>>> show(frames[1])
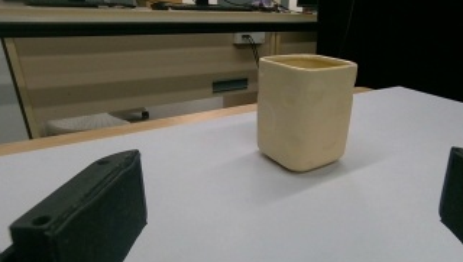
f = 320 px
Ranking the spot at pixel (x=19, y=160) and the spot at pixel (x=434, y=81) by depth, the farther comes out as the spot at pixel (x=434, y=81).
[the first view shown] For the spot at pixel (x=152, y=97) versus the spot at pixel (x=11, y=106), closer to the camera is the spot at pixel (x=11, y=106).
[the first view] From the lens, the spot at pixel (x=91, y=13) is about 1.27 meters away.
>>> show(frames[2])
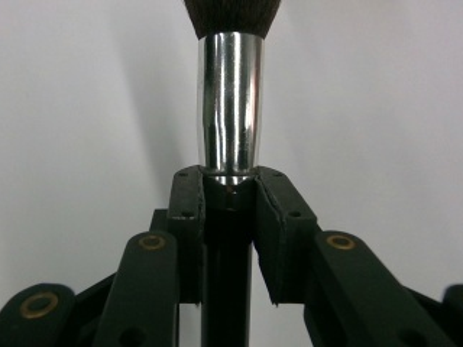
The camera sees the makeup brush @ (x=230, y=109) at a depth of 0.09 meters.
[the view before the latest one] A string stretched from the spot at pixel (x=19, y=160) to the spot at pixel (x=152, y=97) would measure 1.19 meters.
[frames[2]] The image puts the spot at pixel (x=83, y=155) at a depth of 0.16 meters.
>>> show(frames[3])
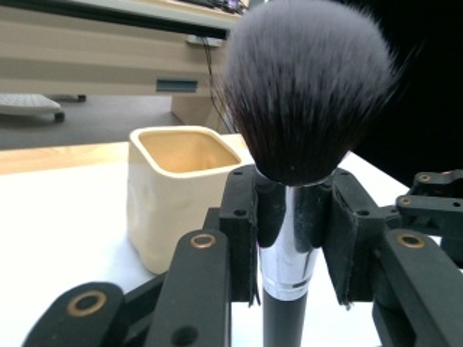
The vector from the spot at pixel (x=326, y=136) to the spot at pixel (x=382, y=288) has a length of 0.04 meters.
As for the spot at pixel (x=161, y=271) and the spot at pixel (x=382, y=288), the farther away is the spot at pixel (x=161, y=271).
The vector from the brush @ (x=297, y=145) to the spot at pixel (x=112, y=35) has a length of 1.43 meters.
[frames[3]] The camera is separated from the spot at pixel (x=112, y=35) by 1.30 meters.
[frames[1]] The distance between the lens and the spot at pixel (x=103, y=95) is 1.41 meters.
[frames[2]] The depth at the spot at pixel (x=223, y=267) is 0.09 meters.
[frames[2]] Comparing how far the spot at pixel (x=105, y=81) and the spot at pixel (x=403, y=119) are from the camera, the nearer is the spot at pixel (x=105, y=81).
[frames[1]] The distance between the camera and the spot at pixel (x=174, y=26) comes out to 1.15 meters.
